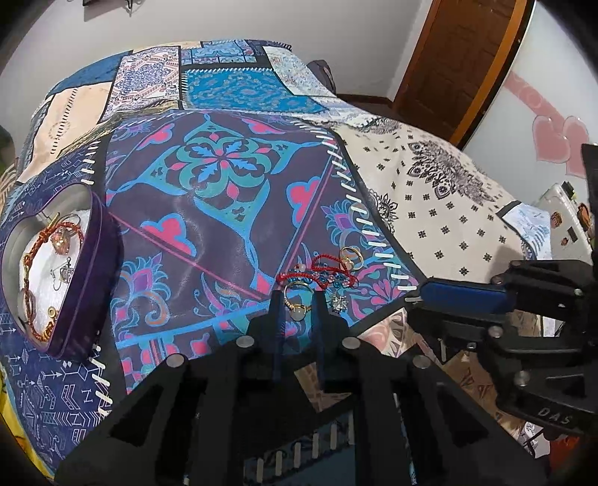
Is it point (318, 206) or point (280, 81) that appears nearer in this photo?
point (318, 206)

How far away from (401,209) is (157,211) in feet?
0.607

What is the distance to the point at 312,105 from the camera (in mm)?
388

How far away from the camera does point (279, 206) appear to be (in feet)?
0.481

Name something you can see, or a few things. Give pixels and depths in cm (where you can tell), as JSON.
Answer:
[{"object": "sparkly stud", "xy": [338, 302], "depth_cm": 13.1}, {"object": "pale stone", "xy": [297, 304], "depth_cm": 12.7}, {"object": "bedspread", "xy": [224, 168], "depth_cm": 14.1}, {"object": "purple heart-shaped tin", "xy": [84, 284]}, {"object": "wooden door", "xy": [459, 55]}, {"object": "red cord bracelet", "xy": [321, 267]}]

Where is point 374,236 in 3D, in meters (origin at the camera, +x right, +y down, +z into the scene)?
(0.056, -0.003, 0.168)

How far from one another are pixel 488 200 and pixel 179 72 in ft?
1.942

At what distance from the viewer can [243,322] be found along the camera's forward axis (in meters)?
0.113

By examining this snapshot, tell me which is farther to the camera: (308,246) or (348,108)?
(348,108)

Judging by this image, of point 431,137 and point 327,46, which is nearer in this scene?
point 431,137

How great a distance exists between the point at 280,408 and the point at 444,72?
203.3 centimetres

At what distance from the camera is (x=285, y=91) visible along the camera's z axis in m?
0.412

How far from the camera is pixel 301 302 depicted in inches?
5.05

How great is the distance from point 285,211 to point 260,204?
0.055ft

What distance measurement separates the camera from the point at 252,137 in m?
0.172

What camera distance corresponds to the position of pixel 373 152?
0.636 ft

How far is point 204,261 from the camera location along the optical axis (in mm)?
122

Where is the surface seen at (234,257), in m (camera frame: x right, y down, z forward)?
(-0.038, 0.009, 0.129)
